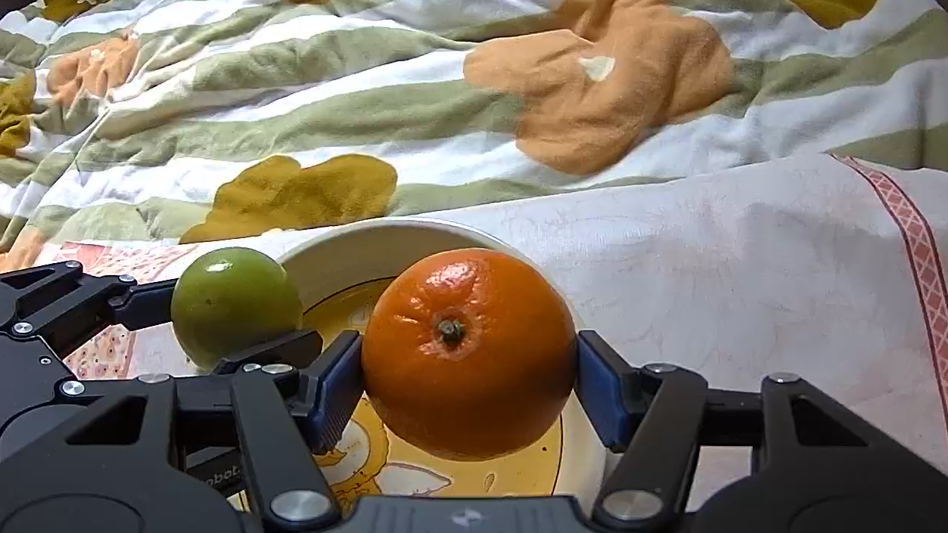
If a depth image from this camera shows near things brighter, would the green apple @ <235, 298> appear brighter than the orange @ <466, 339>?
no
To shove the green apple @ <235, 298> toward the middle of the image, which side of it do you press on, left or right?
left
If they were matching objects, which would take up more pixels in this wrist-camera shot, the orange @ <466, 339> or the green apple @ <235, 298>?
the orange
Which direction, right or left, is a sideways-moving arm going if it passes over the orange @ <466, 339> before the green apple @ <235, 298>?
left
